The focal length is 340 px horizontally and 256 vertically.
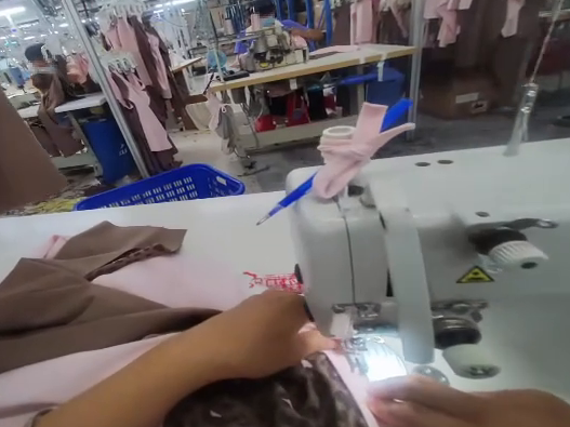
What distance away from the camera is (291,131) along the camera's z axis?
237.5cm

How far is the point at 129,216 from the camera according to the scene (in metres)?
0.518

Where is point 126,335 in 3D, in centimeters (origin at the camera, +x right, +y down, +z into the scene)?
(-13.0, 13.1, 28.0)

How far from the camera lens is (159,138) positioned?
208.1 centimetres

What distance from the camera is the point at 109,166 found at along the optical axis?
2011 mm

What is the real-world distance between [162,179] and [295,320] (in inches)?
57.88

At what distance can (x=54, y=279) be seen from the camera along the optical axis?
0.301 meters

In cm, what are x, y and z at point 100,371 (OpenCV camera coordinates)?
(-13.3, 15.0, 24.8)

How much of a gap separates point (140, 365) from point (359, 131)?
234mm

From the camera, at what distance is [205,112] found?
276.5 cm

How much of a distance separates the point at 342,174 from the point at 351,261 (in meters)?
0.054

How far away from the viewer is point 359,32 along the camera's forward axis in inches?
82.47

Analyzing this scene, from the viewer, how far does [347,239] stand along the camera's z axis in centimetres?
17.2

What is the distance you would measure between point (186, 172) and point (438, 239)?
1593 mm

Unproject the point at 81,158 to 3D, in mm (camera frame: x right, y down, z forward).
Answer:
(-1537, -534, 2281)

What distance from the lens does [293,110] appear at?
2047 millimetres
